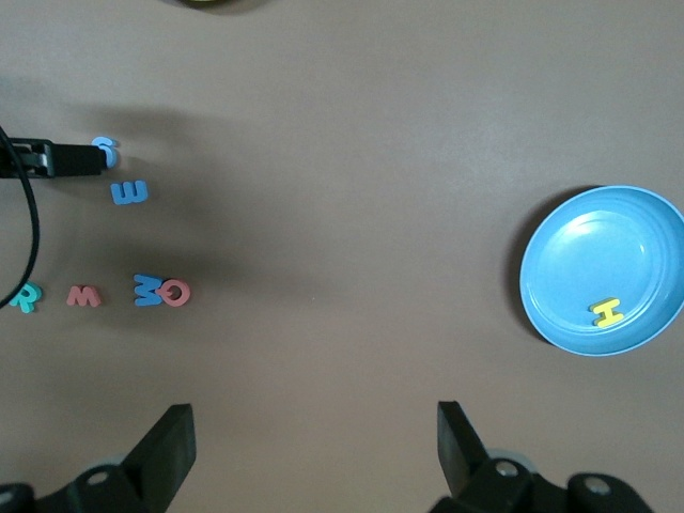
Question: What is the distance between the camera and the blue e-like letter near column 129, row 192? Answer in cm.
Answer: 45.7

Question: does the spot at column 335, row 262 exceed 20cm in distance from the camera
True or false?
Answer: True.

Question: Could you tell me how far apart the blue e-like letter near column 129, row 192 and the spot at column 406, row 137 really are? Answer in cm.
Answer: 31.3

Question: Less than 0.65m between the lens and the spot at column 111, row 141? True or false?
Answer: True.

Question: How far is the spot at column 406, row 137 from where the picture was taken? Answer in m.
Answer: 0.454

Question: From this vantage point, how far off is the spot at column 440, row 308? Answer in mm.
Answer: 493

